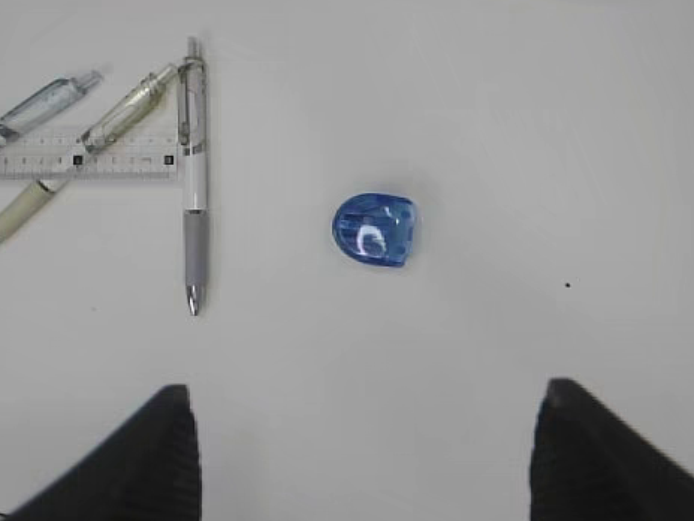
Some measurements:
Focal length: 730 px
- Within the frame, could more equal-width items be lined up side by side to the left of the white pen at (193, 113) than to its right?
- No
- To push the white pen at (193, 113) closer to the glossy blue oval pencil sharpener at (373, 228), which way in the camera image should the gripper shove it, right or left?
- Right
